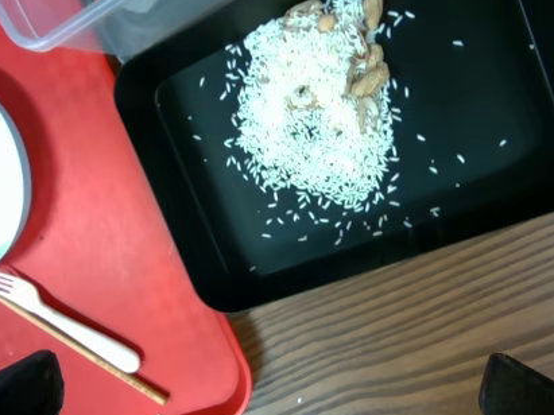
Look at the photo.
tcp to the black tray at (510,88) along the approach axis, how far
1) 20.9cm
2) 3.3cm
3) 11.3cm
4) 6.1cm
1) 20.9cm
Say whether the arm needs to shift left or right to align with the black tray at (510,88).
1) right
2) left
1) right
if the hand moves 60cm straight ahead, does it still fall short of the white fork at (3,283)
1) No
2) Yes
1) No
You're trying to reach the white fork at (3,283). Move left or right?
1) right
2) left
2) left
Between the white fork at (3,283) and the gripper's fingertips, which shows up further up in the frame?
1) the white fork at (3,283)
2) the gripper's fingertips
1) the white fork at (3,283)
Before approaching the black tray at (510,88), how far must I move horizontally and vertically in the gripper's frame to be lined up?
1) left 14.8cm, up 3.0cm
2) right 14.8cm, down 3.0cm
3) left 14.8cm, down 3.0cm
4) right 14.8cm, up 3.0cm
4) right 14.8cm, up 3.0cm
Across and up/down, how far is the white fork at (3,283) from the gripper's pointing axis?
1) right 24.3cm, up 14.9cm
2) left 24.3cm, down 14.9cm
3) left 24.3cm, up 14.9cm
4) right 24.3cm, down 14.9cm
2) left 24.3cm, down 14.9cm
